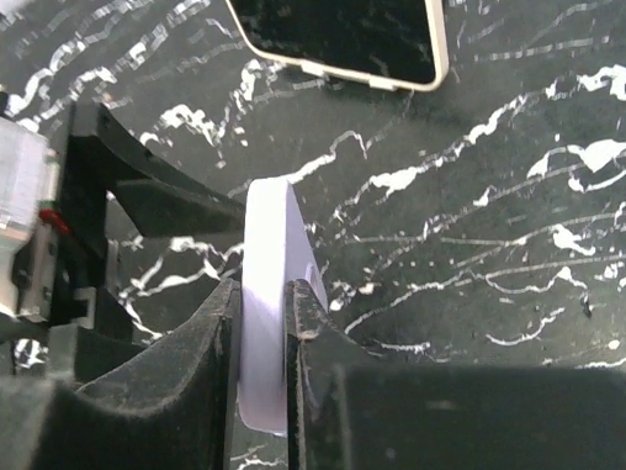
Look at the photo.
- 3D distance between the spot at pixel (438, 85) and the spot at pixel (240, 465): 25.4 centimeters
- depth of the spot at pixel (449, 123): 32.3 centimeters
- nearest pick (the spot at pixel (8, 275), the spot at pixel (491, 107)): the spot at pixel (8, 275)
